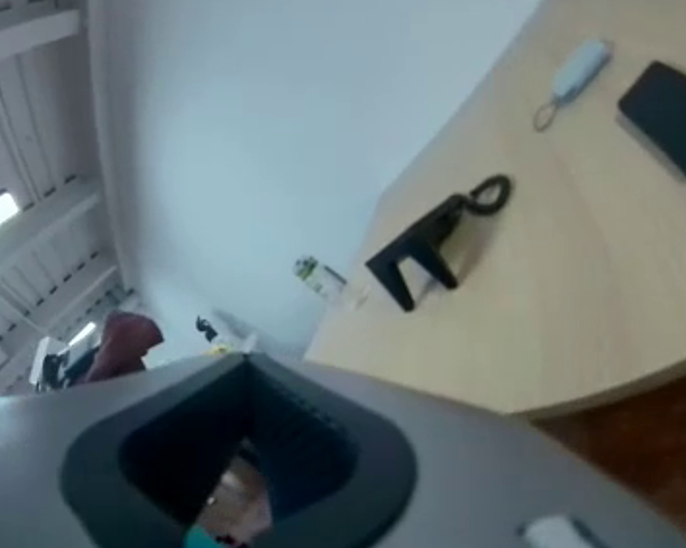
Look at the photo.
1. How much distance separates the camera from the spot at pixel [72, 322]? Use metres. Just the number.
3.40
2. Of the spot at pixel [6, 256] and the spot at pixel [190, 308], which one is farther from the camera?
spot at pixel [190, 308]
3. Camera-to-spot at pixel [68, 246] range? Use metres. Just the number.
2.30
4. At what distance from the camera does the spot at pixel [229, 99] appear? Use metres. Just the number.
1.10
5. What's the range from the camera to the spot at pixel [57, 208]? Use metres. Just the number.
1.61
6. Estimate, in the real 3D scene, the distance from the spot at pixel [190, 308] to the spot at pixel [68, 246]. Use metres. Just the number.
1.67
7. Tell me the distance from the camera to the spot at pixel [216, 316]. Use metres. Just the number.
3.14
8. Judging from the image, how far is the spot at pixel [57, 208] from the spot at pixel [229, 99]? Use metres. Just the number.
1.94
